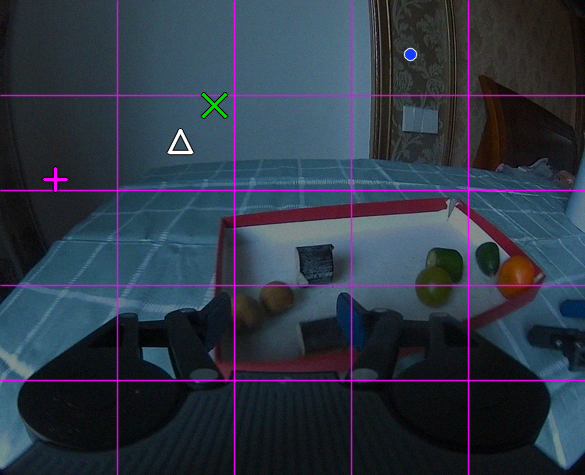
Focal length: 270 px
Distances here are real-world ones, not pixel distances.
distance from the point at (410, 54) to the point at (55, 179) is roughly 48.4 inches
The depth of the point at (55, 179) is 25.4 inches.
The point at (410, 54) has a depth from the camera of 26.8 inches.
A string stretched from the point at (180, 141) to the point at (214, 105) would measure 5.7 inches.
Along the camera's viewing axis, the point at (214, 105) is 27.8 inches out.
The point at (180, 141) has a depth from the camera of 28.7 inches.
